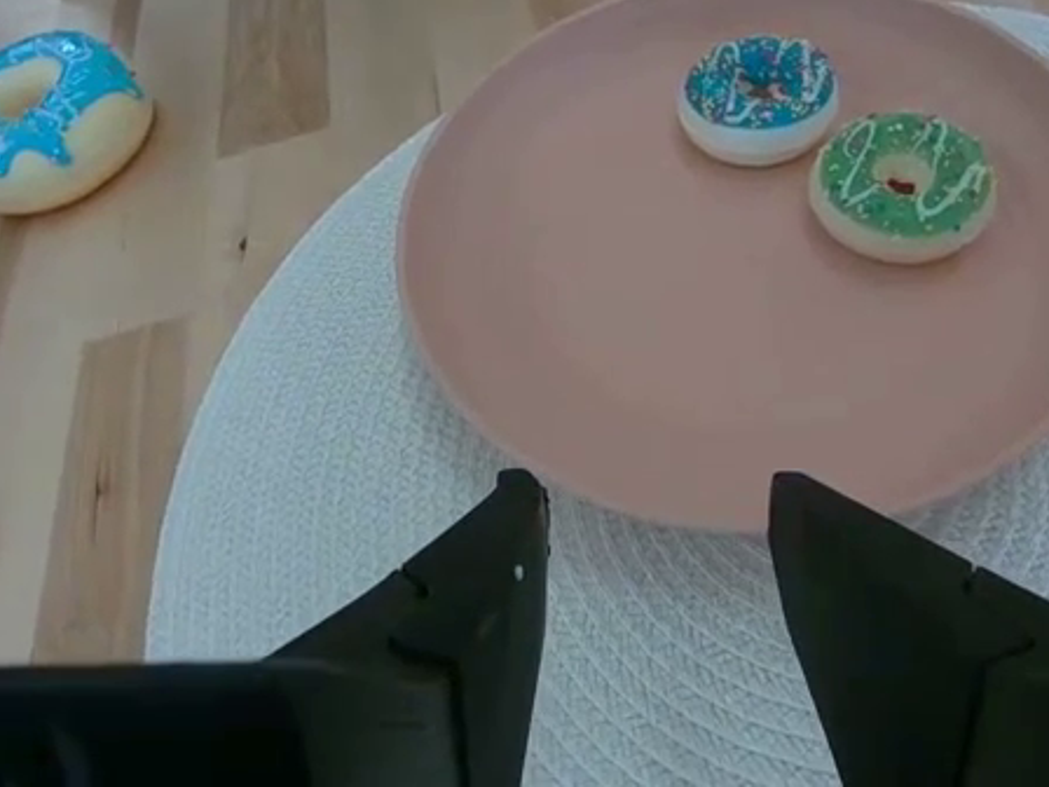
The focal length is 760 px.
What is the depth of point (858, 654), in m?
0.079
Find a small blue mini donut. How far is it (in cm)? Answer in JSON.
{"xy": [36, 122], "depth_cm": 27.3}
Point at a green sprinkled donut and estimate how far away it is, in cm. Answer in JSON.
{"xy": [900, 179], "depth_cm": 21.4}
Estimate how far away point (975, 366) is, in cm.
19.2
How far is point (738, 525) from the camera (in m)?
0.161
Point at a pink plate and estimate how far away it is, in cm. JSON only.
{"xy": [670, 345], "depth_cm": 21.2}
